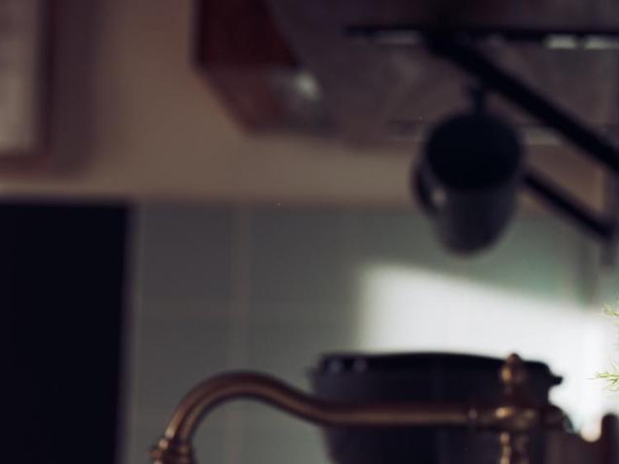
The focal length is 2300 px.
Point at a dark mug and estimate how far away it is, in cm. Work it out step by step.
Location: (469, 180)
Opposite edges: (460, 252), (478, 111)
Span in pixels = √((478 - 460)² + (252 - 111)²) = 142 px
True span ≈ 11.5 cm
Distance = focal length × true span / span in pixels = 2300 × 11.5 / 142 = 186.3 cm
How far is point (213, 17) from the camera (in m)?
2.373
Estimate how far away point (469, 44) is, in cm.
191.3
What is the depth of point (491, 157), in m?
1.861
